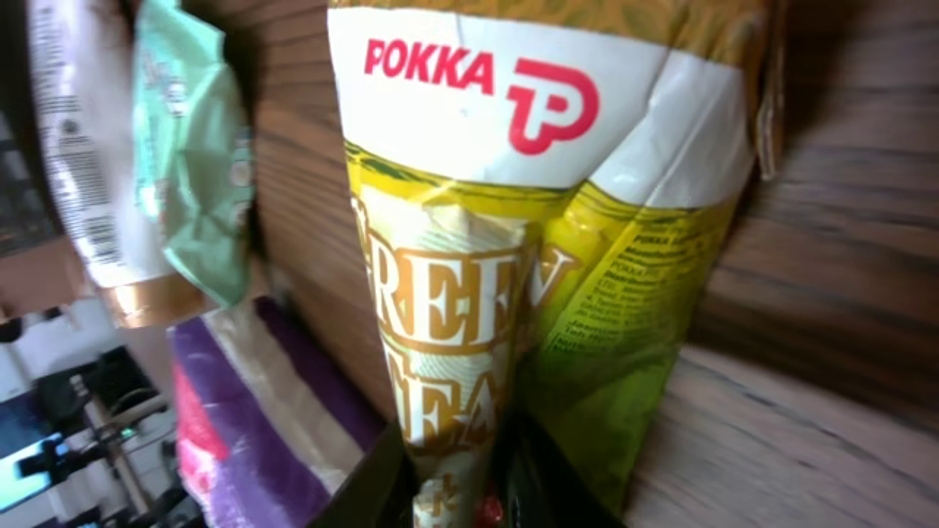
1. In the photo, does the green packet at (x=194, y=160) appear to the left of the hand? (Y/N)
Y.
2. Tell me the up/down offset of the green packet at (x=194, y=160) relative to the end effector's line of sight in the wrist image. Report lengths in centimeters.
3.1 up
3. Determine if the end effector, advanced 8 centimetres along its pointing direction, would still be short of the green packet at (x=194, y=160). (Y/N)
Y.
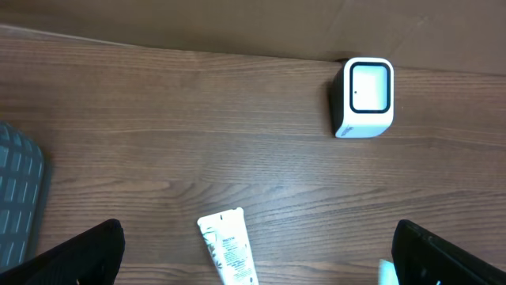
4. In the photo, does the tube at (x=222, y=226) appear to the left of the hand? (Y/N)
Y.
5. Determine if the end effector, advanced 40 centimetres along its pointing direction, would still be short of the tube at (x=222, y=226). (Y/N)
N.
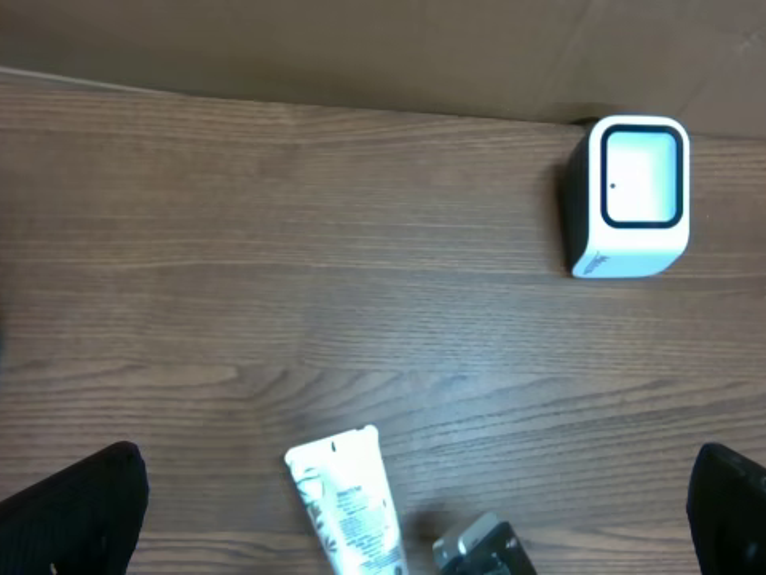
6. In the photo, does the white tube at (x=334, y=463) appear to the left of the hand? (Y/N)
Y.
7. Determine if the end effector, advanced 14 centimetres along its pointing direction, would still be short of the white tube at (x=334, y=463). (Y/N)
Y.
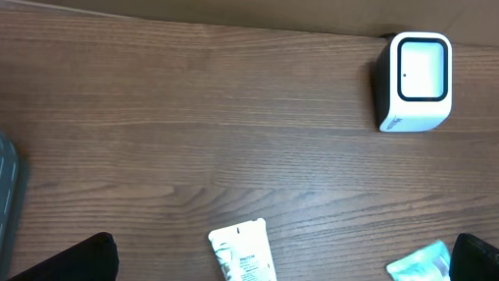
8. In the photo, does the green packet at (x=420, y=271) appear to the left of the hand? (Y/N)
N.
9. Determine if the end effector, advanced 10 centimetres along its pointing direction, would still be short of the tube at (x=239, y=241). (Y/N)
Y.
